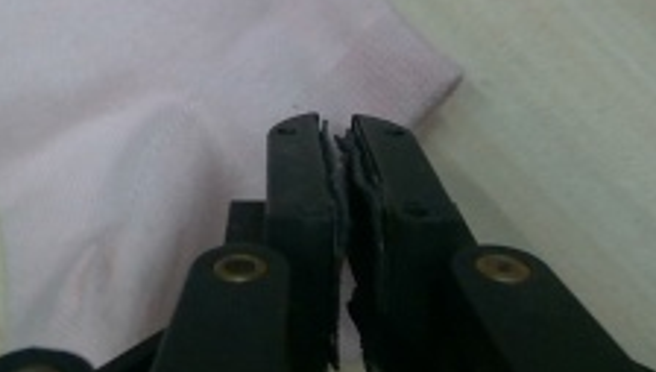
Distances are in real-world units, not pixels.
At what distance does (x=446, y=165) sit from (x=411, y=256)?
49mm

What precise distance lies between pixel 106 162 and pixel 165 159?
0.03 metres

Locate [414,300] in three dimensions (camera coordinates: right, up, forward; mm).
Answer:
(10, -13, 77)

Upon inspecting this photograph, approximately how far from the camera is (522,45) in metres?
0.12

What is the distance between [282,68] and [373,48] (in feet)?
0.07

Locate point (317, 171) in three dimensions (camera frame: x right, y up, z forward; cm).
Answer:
(-0.2, 0.2, 8.5)

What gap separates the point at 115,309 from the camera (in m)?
0.09

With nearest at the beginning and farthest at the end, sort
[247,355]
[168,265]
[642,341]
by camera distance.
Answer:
[247,355]
[168,265]
[642,341]

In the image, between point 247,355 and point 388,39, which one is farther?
point 388,39

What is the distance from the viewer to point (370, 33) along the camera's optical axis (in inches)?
4.84

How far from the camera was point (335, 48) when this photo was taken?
11.7 centimetres

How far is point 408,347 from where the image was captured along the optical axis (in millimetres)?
79

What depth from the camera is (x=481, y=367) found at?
2.55 inches

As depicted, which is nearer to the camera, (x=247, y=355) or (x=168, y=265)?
(x=247, y=355)

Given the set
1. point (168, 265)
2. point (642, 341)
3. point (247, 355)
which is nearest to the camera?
point (247, 355)

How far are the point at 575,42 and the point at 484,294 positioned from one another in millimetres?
75

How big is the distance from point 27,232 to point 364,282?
0.07 meters

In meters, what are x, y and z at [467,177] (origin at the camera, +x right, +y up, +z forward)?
(0.026, 0.002, 0.121)

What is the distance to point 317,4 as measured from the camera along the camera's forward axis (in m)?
0.12

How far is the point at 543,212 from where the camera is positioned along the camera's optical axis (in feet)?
0.40

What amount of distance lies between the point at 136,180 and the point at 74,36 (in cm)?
4.2

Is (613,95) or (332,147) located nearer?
(332,147)

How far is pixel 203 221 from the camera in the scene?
0.10 meters
